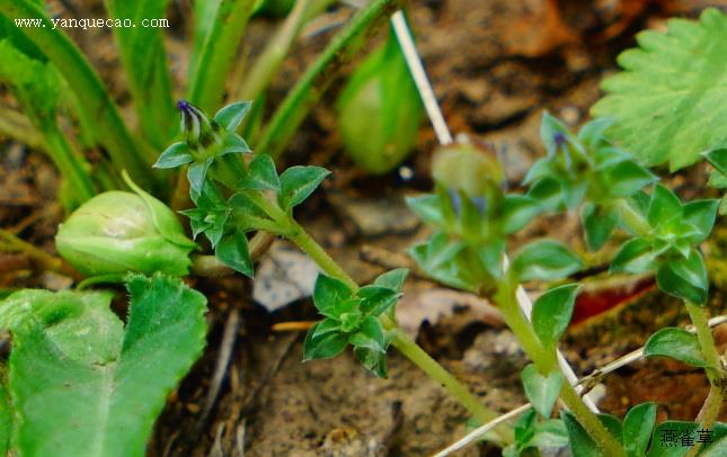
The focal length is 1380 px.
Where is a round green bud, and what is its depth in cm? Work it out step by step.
Location: (124, 236)
Edges: (58, 232), (195, 244)
Span in pixels = √((195 − 58)² + (244 − 232)²) = 138 px
Actual span ≈ 1.5 cm
Distance = focal length × actual span / span in pixels = 1380 × 1.5 / 138 = 15.0 cm
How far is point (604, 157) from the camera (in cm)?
11.9
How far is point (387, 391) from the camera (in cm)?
16.2
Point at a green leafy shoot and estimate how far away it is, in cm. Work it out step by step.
Location: (353, 320)
Edges: (306, 360), (399, 269)
Span in pixels = √((399 − 306)² + (360 − 269)²) = 130 px
Actual span ≈ 1.3 cm
Distance = focal length × actual span / span in pixels = 1380 × 1.3 / 130 = 13.8 cm
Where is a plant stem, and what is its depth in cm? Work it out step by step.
Location: (711, 370)
Edges: (696, 454), (702, 307)
Span in pixels = √((702 − 696)² + (454 − 307)²) = 147 px
Actual span ≈ 1.4 cm
Distance = focal length × actual span / span in pixels = 1380 × 1.4 / 147 = 13.1 cm
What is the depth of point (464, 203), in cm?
11.1
